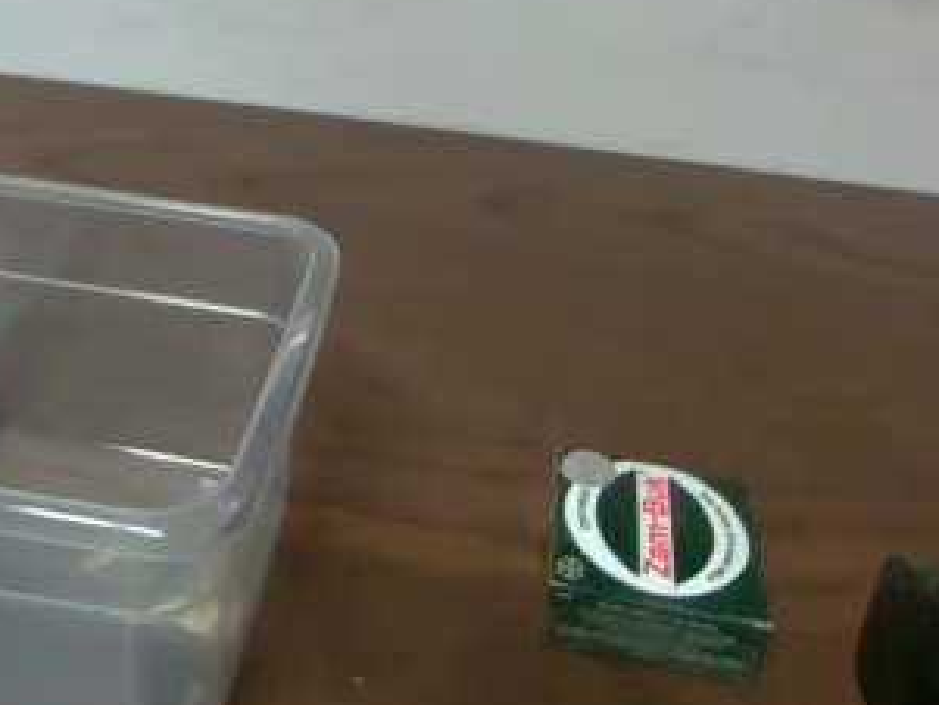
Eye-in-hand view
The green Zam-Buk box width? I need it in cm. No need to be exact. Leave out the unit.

6

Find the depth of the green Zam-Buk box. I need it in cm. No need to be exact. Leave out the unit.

29

